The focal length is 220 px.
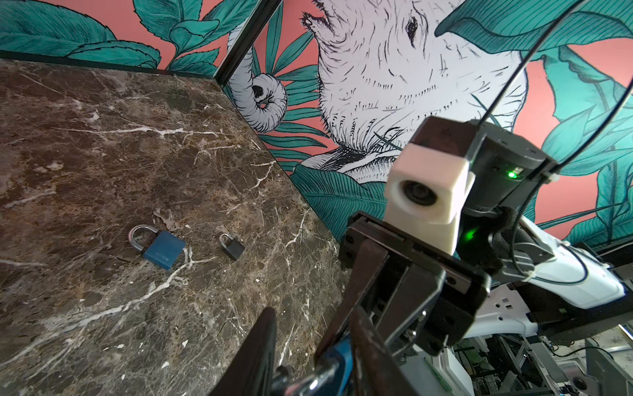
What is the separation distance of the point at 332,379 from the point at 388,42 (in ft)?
2.155

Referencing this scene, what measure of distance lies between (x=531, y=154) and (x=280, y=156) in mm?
669

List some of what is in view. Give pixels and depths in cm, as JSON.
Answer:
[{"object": "loose blue padlock", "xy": [163, 249], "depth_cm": 32.2}]

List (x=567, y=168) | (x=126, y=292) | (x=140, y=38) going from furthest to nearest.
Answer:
(x=567, y=168), (x=140, y=38), (x=126, y=292)

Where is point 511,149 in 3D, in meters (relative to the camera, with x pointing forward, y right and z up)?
(0.163, 0.149, 0.028)

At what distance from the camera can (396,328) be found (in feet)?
0.411

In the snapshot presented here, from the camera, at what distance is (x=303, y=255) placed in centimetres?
56.2

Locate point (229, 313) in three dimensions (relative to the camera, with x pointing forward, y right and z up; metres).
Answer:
(0.358, -0.129, -0.186)

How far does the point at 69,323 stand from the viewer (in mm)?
234

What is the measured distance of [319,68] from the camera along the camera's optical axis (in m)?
0.639

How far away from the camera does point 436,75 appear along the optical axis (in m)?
0.547

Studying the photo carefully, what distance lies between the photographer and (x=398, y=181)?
0.383ft

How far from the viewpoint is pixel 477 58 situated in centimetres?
51.0

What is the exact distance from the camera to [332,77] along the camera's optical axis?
2.077 ft

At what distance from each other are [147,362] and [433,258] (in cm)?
33.1

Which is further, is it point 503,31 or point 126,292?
point 503,31

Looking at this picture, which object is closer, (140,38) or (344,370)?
(344,370)

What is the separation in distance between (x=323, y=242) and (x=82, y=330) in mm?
505
